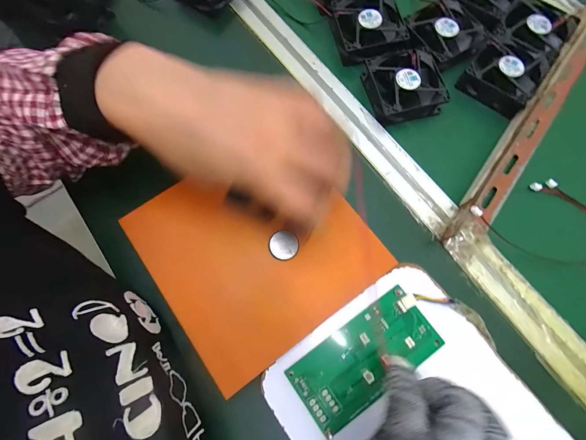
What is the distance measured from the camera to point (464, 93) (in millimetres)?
367

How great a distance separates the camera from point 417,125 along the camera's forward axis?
0.386 metres

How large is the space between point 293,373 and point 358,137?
26.3cm

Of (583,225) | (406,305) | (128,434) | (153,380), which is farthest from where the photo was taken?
(583,225)

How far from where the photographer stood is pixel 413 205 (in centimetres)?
32.1

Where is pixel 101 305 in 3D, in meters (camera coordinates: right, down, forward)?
(-0.146, 0.066, 0.210)

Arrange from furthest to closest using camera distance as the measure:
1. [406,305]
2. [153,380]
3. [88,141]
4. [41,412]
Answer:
[406,305] → [88,141] → [153,380] → [41,412]

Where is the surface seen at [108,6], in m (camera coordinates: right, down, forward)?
(-0.250, -0.288, 0.383)

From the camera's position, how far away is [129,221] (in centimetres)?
28.2

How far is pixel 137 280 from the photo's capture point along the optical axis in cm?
28.8

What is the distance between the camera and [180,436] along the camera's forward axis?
0.656 ft

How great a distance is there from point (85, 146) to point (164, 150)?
99mm

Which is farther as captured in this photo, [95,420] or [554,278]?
[554,278]

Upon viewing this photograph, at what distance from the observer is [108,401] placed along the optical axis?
6.94 inches

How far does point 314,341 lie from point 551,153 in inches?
18.95

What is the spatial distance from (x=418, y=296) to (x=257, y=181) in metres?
0.189

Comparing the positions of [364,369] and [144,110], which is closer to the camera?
[144,110]

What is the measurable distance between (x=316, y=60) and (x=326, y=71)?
0.018m

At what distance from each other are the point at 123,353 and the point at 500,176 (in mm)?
405

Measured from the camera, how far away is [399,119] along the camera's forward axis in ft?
1.139

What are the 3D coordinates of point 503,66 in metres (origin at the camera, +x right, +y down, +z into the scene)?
(0.248, -0.181, 0.350)

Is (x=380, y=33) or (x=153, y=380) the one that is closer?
(x=153, y=380)

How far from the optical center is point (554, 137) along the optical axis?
1.486ft
